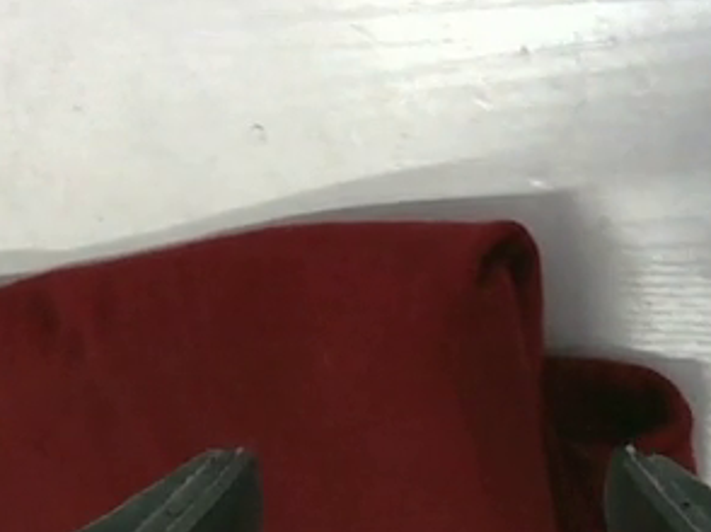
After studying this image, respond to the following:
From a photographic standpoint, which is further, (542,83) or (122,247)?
(122,247)

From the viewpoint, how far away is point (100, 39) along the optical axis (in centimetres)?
22.6

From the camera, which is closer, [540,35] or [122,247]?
[540,35]

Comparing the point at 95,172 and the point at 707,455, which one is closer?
the point at 707,455

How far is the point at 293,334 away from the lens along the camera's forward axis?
203 mm

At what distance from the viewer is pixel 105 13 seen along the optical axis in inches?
8.76

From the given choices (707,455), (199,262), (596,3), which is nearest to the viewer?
(596,3)

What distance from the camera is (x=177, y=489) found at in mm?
119

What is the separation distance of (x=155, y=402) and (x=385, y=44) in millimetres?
103

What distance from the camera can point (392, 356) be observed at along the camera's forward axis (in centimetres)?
19.1

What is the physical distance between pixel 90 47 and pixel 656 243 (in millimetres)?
136

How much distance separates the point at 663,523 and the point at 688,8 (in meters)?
0.094

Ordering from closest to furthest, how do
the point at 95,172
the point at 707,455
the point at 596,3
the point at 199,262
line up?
the point at 596,3
the point at 707,455
the point at 199,262
the point at 95,172

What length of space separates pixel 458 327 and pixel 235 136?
0.233ft

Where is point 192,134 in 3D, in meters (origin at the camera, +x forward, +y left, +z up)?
(0.222, 0.037, 0.030)

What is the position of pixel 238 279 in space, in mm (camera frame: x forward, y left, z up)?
(207, 25, -3)

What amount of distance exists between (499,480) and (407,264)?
0.160ft

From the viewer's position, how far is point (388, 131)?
197mm

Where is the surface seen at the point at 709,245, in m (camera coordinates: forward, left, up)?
(0.173, -0.066, 0.004)

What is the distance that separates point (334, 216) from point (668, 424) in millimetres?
84

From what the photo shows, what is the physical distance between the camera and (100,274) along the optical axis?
0.233 m

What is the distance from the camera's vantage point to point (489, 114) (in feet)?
0.607

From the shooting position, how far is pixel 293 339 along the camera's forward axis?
20.4 cm
